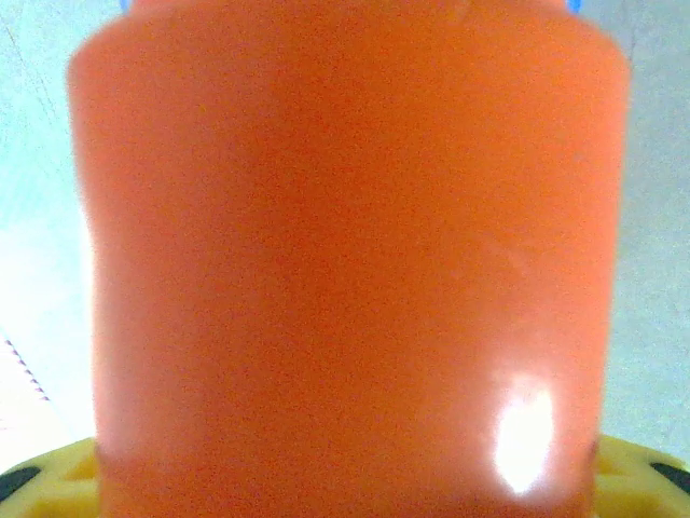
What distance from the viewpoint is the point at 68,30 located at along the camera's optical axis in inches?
5.61

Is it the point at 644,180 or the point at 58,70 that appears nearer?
the point at 644,180

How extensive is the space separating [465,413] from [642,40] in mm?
79

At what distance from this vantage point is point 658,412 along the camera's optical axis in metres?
0.118

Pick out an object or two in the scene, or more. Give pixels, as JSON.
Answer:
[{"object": "orange pill bottle", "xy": [345, 249]}]

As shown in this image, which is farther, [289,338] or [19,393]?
[19,393]

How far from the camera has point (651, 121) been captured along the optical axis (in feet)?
0.277

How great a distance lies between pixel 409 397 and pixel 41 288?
11.91 inches

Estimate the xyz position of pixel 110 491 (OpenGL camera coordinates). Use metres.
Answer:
(-0.030, -0.030, -0.054)

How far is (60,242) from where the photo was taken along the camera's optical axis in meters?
0.226

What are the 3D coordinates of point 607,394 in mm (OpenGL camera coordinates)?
(79, -39, -123)

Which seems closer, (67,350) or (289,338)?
(289,338)

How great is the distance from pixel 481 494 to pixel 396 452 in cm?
1.2

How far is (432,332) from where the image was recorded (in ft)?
0.147

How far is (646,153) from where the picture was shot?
0.088m

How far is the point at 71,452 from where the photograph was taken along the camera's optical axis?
0.215 feet

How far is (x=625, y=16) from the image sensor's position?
7.8cm

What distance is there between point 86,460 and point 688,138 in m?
0.122
